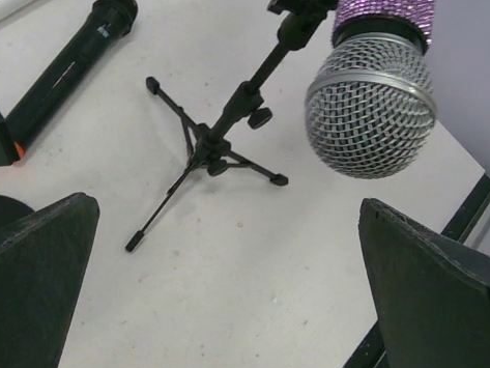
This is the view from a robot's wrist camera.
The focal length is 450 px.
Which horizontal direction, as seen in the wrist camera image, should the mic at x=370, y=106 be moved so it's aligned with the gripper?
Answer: left
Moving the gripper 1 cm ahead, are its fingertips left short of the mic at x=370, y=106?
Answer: yes
